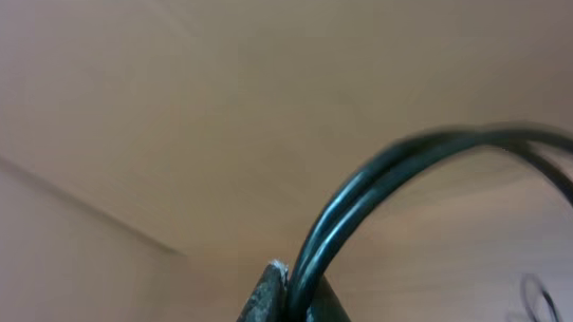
Operator: How distant is the spot at (x=75, y=157) from the spot at (x=166, y=189), in cm? A rough figure will do.
Robot: 21 cm
Operator: What's the straight distance from the spot at (x=165, y=39) over to the spot at (x=303, y=53), in cm? A rough figure will do.
Robot: 20 cm
Operator: Which one is farther, camera-wise: the spot at (x=155, y=120) or the spot at (x=165, y=39)?
Robot: the spot at (x=155, y=120)
Operator: Give the depth of the spot at (x=315, y=197) relative to the camera. (Unit: cm) A rough figure will do.
Robot: 73 cm
Operator: Between the spot at (x=401, y=291) and the spot at (x=303, y=53), which is at greater depth?
Robot: the spot at (x=401, y=291)
Operator: I'd like to know the distance between the spot at (x=315, y=197) and the spot at (x=401, y=291). (Unit: cm) A rough figure will do.
Robot: 25 cm
Operator: Under 200 cm from the camera, the spot at (x=75, y=157)?
Robot: yes
